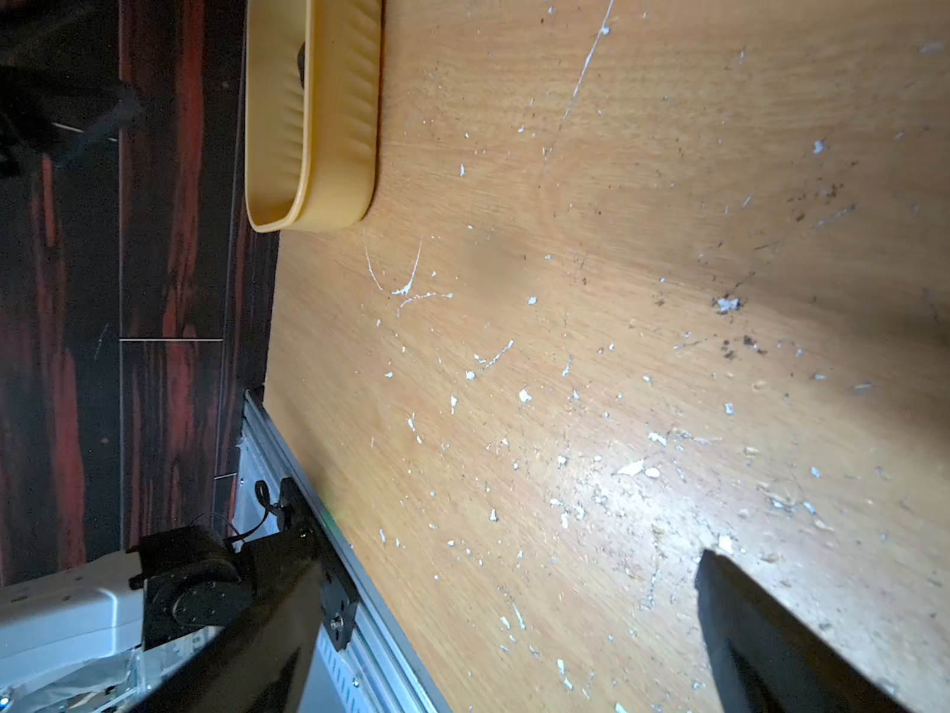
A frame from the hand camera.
Q: does the gripper need to shift right to line up with the yellow storage box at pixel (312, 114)
A: nope
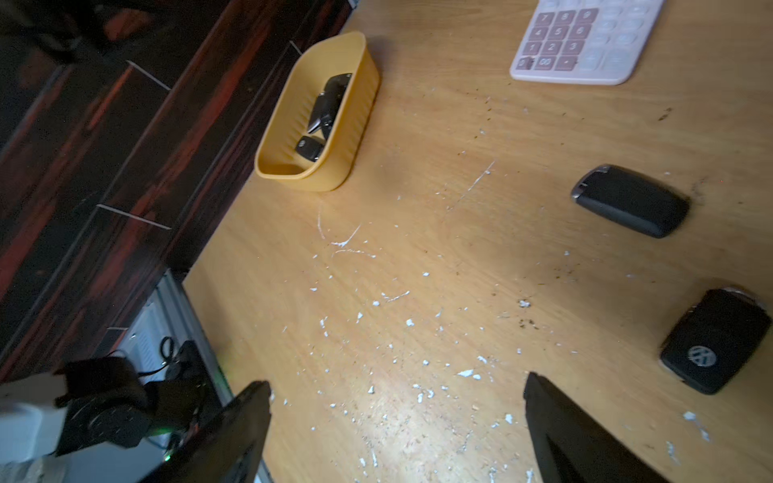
Q: does the gripper need to shift right to line up with the black car key at pixel (634, 202)
A: yep
